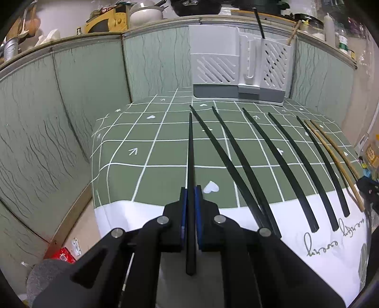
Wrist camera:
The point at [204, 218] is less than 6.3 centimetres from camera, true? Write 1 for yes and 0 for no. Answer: 0
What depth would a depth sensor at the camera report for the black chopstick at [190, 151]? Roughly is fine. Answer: 18 centimetres.
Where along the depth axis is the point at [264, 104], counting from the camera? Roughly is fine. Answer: 31 centimetres.
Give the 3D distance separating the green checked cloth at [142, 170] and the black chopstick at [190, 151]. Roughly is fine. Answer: 6 centimetres.
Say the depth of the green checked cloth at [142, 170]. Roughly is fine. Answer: 15 centimetres.
